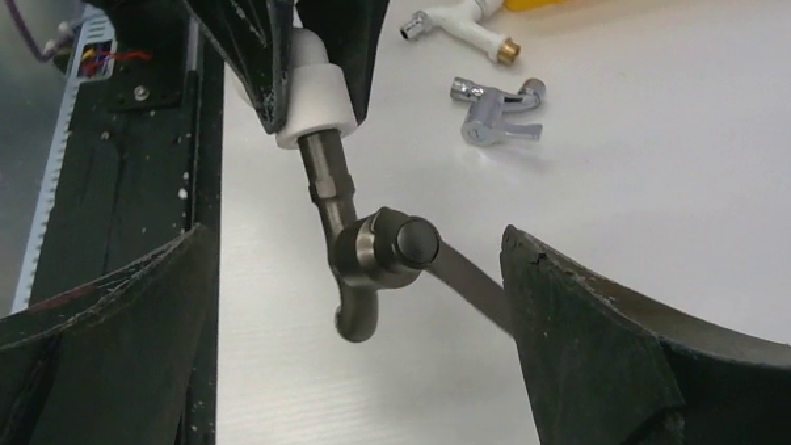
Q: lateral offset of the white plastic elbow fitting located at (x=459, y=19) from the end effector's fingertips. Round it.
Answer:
4 in to the right, more or less.
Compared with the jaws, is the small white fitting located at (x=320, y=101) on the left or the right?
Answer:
The small white fitting located at (x=320, y=101)? left.
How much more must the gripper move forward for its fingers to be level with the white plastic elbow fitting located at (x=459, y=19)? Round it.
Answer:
Roughly 14 in.
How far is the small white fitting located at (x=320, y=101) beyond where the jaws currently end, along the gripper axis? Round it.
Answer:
Roughly 3 in ahead of the tips.
